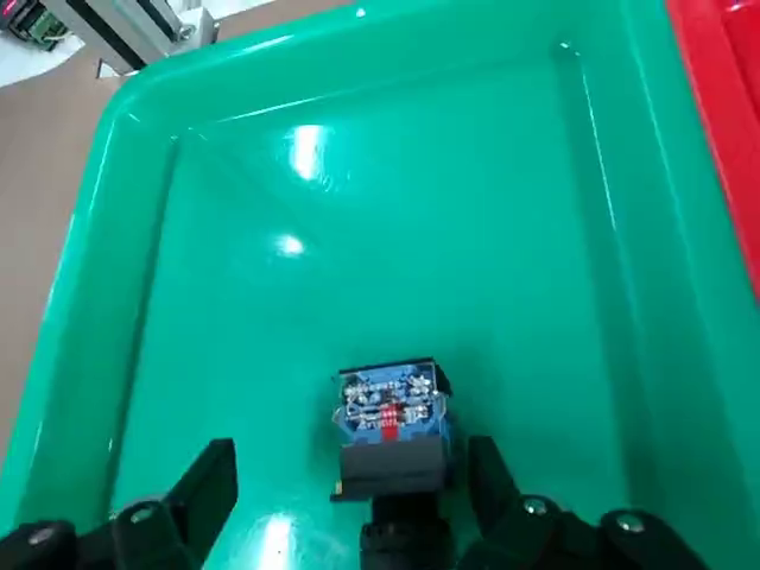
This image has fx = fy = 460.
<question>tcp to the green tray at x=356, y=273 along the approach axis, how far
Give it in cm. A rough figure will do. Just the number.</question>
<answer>5</answer>
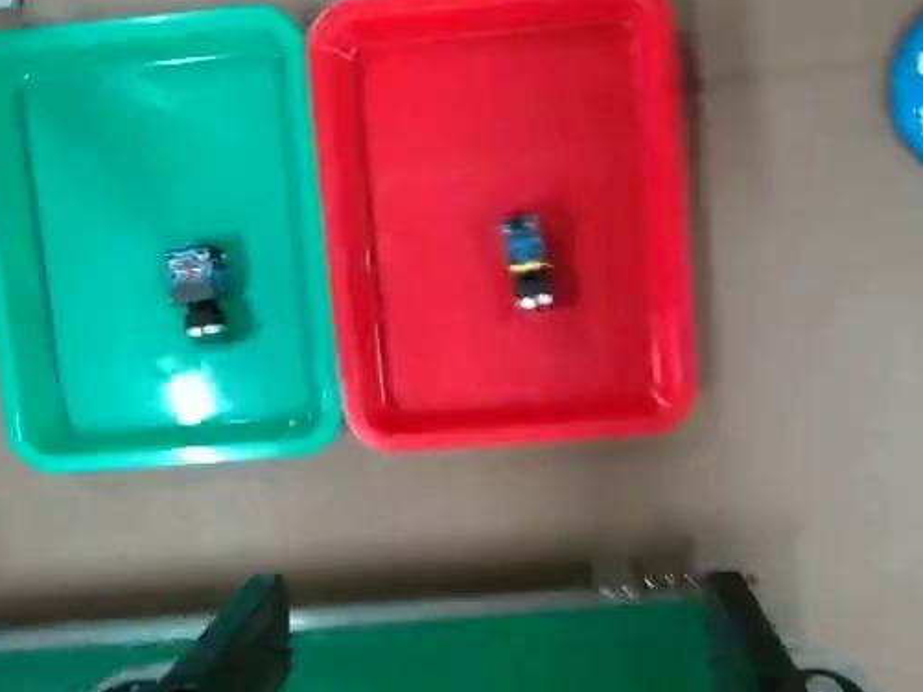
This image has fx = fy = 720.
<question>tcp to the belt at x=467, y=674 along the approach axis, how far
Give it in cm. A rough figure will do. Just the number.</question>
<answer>33</answer>
